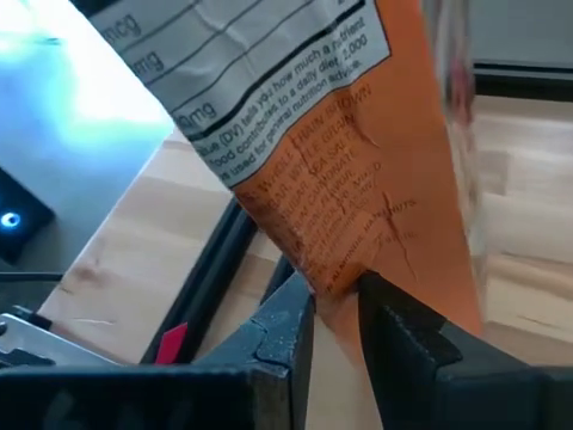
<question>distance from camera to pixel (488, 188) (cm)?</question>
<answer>From the viewpoint of this photo, pixel (488, 188) is 26.3 cm away.</answer>
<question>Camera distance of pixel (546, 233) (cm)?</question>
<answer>The estimated depth of pixel (546, 233) from the camera is 23.4 cm.</answer>
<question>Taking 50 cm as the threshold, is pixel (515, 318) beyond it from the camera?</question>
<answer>No</answer>
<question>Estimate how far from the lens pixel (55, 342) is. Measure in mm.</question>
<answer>Looking through the camera, pixel (55, 342) is about 248 mm away.</answer>
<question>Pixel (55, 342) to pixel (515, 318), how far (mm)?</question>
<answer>The estimated distance from pixel (515, 318) to pixel (55, 342) is 278 mm.</answer>
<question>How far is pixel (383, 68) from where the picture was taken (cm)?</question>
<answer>From where the picture was taken, pixel (383, 68) is about 7.8 cm away.</answer>
